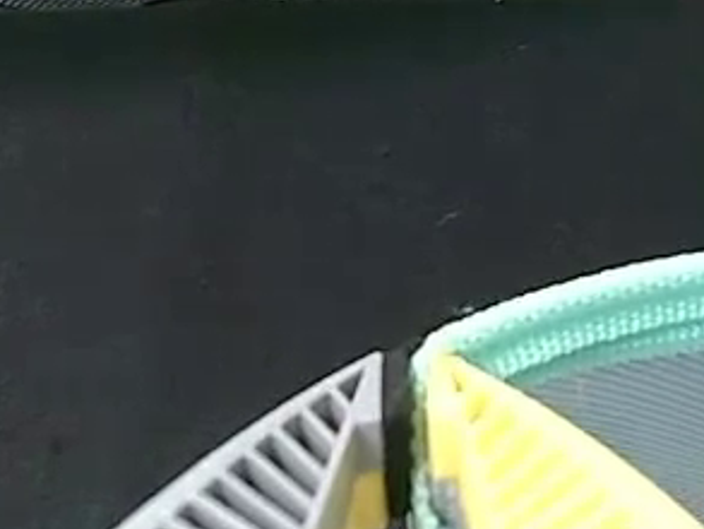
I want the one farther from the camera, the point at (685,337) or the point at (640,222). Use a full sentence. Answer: Of the two, the point at (685,337) and the point at (640,222), the farther is the point at (640,222).
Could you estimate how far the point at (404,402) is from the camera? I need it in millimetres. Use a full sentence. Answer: In this image, the depth of the point at (404,402) is roughly 129mm.
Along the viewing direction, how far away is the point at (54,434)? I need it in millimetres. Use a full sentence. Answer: The picture puts the point at (54,434) at a depth of 368mm.
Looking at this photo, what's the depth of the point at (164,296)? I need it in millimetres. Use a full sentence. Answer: The point at (164,296) is at a depth of 391mm.
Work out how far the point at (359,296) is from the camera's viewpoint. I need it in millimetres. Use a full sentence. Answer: The range from the camera to the point at (359,296) is 381mm.
